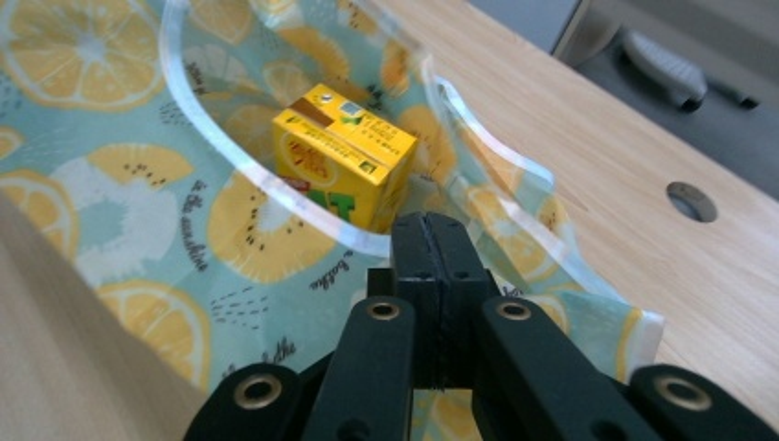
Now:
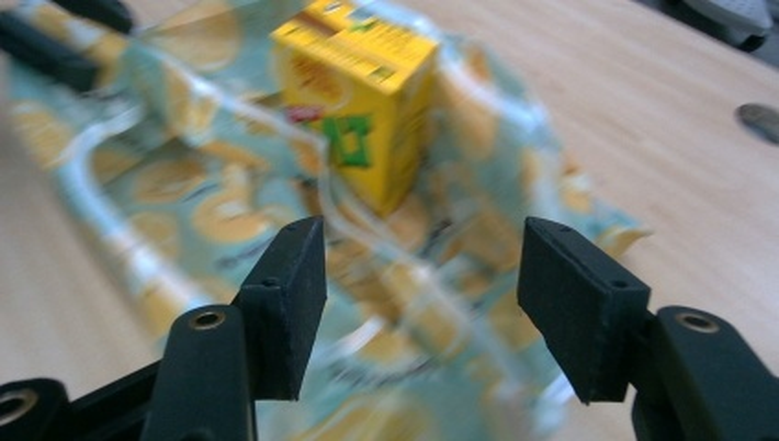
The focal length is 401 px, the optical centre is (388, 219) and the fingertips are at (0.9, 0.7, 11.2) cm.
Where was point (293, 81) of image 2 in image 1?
[289, 158]
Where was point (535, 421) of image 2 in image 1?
out of view
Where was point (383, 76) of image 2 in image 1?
[368, 168]
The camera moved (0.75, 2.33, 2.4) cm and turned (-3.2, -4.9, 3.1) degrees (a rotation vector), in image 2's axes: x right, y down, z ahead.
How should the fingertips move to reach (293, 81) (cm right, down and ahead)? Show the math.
In image 1: (289, 158)
Lens distortion: small
With the camera's turn undone = (289, 158) rotated by (3.2, 4.9, -3.1) degrees = (320, 141)
Shift in y = 141 − 81 = 60 px
Pixels from centre = 141 − 219 = -78 px
Depth = (focal length × move down − pixels from centre × move ahead) / shift = (401 × 2.33 − (-78) × 2.4) / 60 = (934.33 − (-187.2)) / 60 = 1121.53 / 60 = 18.7 cm
Right of the camera = (x − centre x) × depth / focal length = (293 − 388) × 18.7 / 401 = -4.4 cm
Down from the camera = (y − centre y) × depth / focal length = (81 − 219) × 18.7 / 401 = -6.4 cm
Offset = (right, down, depth) − fingertips = (-4.4, -6.4, 18.7) − (0.9, 0.7, 11.2) = (-5.3, -7.1, 7.5) cm
Between the fingers? no
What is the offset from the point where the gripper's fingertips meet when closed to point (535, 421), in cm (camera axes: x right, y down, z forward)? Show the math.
In image 1: out of view, so can't triangulate
Estimated depth ≈ 18.3 cm
Right of the camera = (x − centre x) × depth / focal length = (535 − 388) × 18.3 / 401 = 6.7 cm
Down from the camera = (y − centre y) × depth / focal length = (421 − 219) × 18.3 / 401 = 9.2 cm
Offset = (right, down, depth) − fingertips = (6.7, 9.2, 18.3) − (0.9, 0.7, 11.2) = (5.8, 8.5, 7.1) cm
Between the fingers? no
